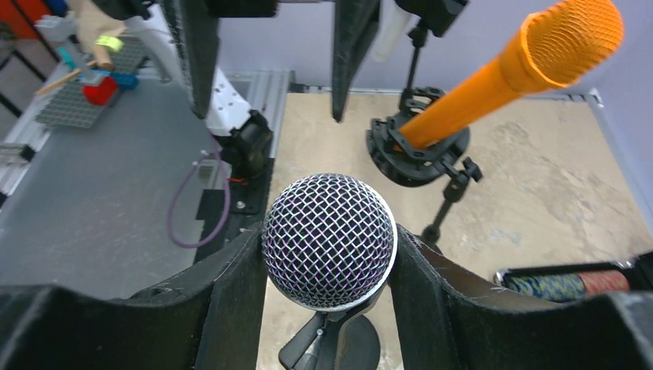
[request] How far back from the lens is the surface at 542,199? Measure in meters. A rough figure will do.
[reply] 0.64 meters
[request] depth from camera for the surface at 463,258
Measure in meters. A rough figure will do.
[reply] 0.58 meters
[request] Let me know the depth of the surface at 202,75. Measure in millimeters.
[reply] 193 millimeters
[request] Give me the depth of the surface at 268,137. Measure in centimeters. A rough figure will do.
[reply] 59 centimeters
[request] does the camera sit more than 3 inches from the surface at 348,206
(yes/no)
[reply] Yes
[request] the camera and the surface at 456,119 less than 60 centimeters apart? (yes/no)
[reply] Yes
